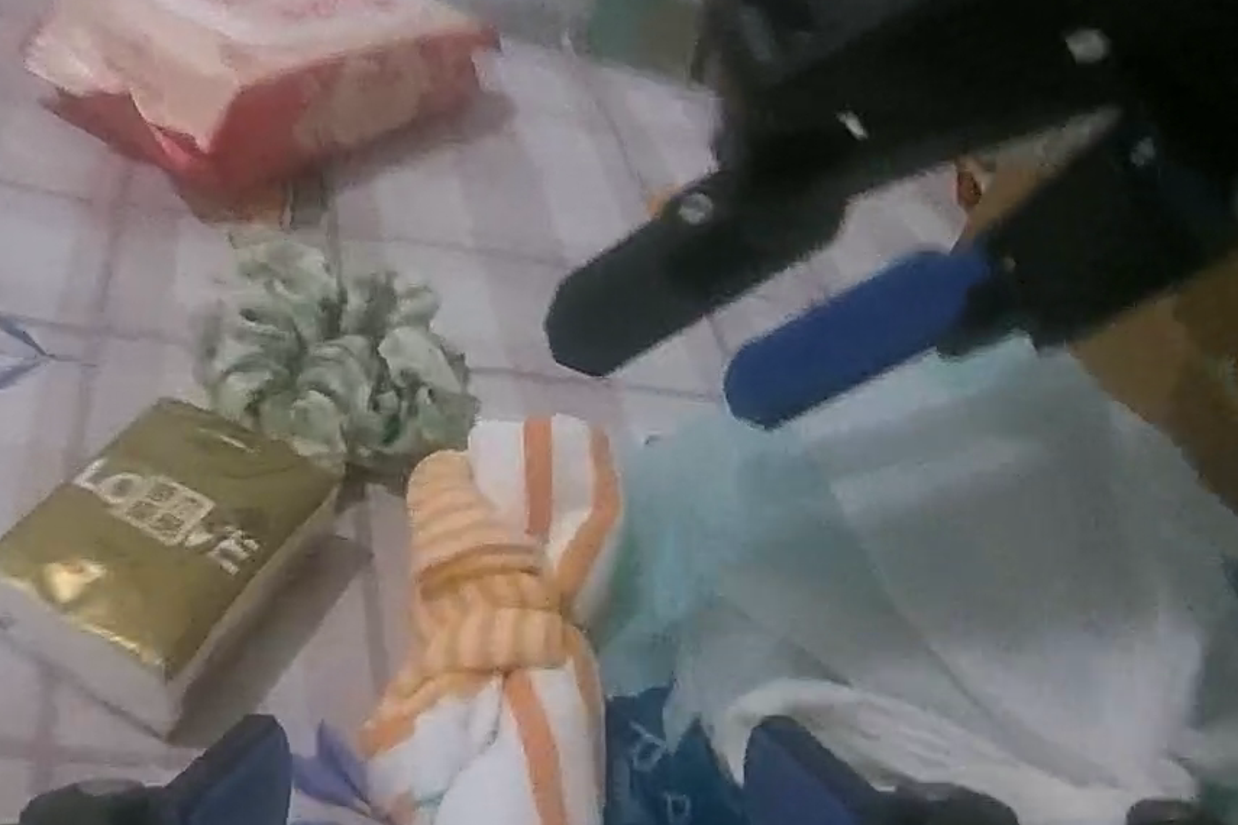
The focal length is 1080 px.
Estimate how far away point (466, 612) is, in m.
0.23
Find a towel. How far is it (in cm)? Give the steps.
Pixel: (481, 749)
Edges: (398, 673), (598, 685)
Span in pixels = √((598 - 398)² + (685 - 673)²) = 200 px
True span ≈ 4.2 cm
Distance = focal length · true span / span in pixels = 1080 · 4.2 / 200 = 22.7 cm
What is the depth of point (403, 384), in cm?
29.1
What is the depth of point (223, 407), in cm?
27.1
